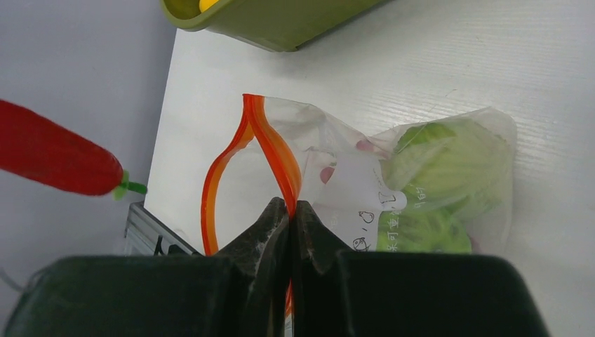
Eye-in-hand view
Q1. From the camera, how far is point (x=559, y=76) (inches)? Answer in JSON.
A1. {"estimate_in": 10.4}

Q2. What's the z-distance of point (x=52, y=206) from the camera (inches)? Answer in JSON.
A2. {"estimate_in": 22.6}

Q3. What is the distance between point (x=559, y=76) and point (x=457, y=206), measured point to point (inches)? Answer in JSON.
A3. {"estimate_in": 5.7}

Q4. Who's farther from the camera here, point (x=146, y=43) or point (x=578, y=16)? Answer in JSON.
A4. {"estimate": "point (x=146, y=43)"}

Q5. Give me the range from the camera to point (x=415, y=227). I need it in inches. Answer in JSON.
A5. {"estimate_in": 10.7}

Q6. Point (x=457, y=206) is how far from the camera (inches)? Answer in JSON.
A6. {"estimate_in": 10.9}

